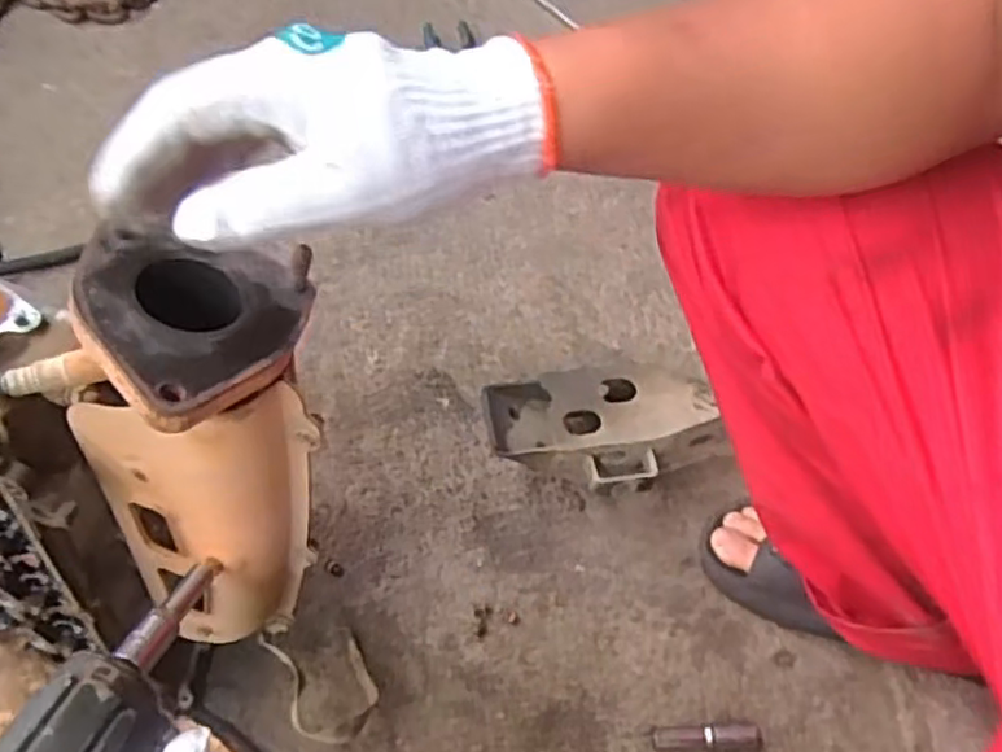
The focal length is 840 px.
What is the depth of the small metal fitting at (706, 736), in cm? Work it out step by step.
Edges: (649, 738), (763, 739)
Actual size ≈ 8.9 cm
Size in the image = √((763 − 649)² + (739 − 738)²) = 114 px
Distance = focal length × actual size ÷ size in the image = 840 × 8.9 ÷ 114 = 65.6 cm
